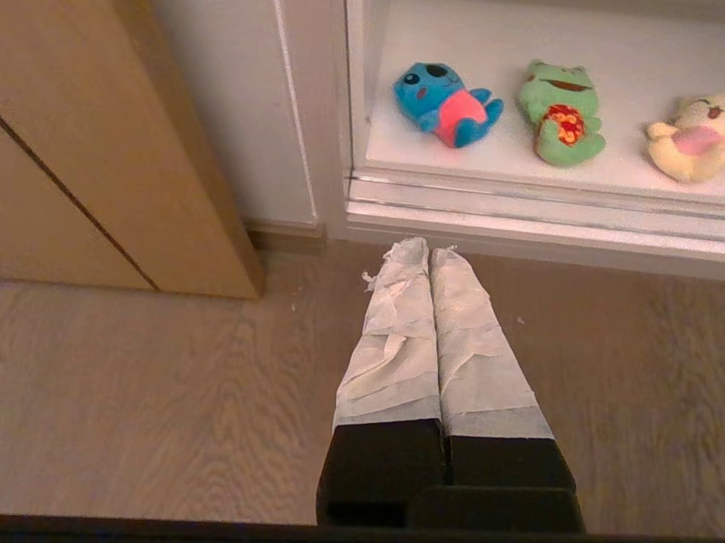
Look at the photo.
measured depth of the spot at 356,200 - 81.1cm
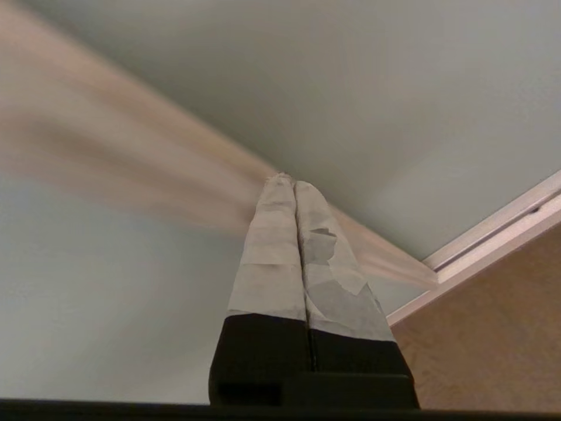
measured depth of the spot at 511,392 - 63.0cm
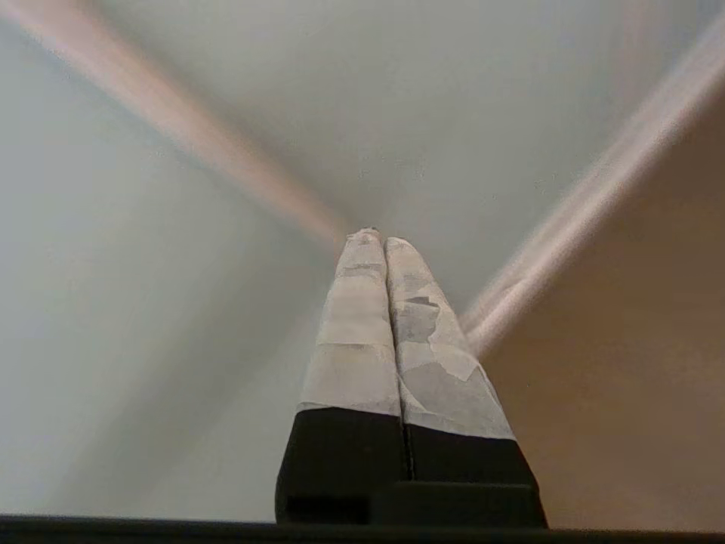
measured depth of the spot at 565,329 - 90.2cm
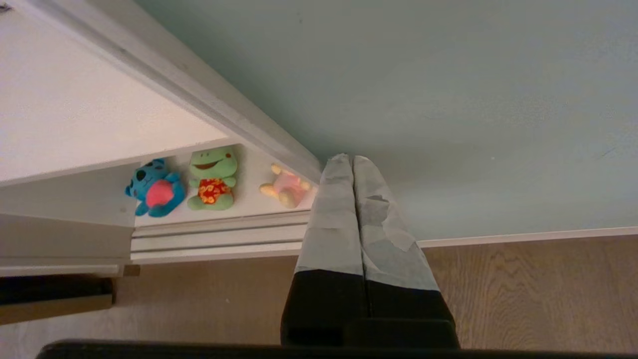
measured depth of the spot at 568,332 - 66.9cm
